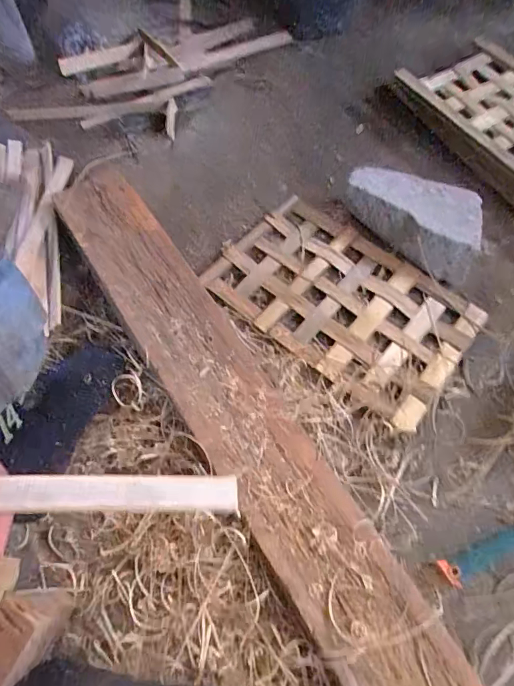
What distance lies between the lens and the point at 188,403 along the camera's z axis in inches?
20.37

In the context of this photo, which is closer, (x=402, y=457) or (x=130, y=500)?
(x=130, y=500)

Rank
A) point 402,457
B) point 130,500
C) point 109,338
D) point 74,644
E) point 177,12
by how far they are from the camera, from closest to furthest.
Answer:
point 130,500 → point 74,644 → point 402,457 → point 109,338 → point 177,12

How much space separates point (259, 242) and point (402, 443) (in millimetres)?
351

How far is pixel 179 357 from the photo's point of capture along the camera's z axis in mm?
556

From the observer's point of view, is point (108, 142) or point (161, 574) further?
point (108, 142)

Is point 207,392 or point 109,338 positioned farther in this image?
point 109,338

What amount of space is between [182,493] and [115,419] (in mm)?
285

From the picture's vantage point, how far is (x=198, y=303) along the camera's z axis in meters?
0.593

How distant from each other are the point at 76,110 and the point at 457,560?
0.876 m

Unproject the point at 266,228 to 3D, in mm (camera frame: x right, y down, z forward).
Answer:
(15, -175, 696)

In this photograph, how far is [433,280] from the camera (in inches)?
25.97

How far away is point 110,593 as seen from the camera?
479 millimetres

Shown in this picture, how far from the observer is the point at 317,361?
59.4cm

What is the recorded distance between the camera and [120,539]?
0.510m

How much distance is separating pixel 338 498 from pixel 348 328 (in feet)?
0.775

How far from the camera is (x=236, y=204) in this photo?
0.723 m

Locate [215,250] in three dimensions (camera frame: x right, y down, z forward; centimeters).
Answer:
(-6.3, -14.0, 68.6)

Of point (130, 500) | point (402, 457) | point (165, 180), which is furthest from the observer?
point (165, 180)

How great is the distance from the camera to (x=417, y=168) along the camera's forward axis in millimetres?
747

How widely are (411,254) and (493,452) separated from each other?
0.956 ft

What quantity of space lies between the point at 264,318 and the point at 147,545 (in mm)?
313

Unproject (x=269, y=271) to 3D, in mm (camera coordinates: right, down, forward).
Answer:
(18, -105, 665)
